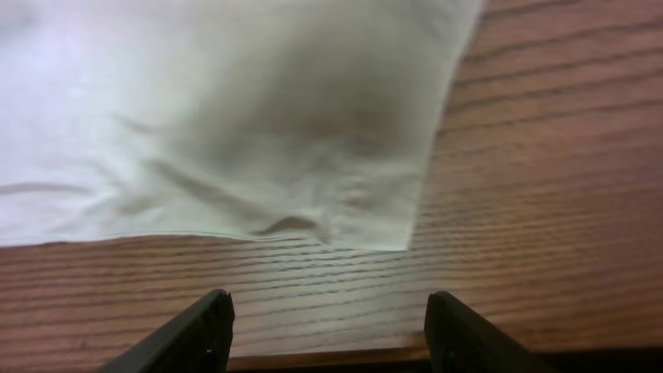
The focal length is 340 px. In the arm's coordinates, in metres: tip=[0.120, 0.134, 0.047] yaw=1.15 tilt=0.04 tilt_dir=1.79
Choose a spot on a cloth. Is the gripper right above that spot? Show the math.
Cloth: pixel (224, 118)
Spot straight below the gripper: (325, 236)
Error right in the image ≈ -0.039 m
Error up in the image ≈ 0.042 m
Image right, in the arm's axes = (cos(yaw), sin(yaw)) = (cos(1.15), sin(1.15)) = (0.408, 0.913)
Image up, in the arm's axes = (-sin(yaw), cos(yaw)) = (-0.913, 0.408)
Move = error right × image right + error up × image up = -0.039 × (0.408, 0.913) + 0.042 × (-0.913, 0.408) = (-0.054, -0.018) m
New position = tip + move = (0.120, 0.134) + (-0.054, -0.018) = (0.066, 0.116) m
Distance to move = √((-0.054)² + (-0.018)²) = 0.057 m
Lined up (within 0.02 m)? 0.057 ≥ 0.02, so no
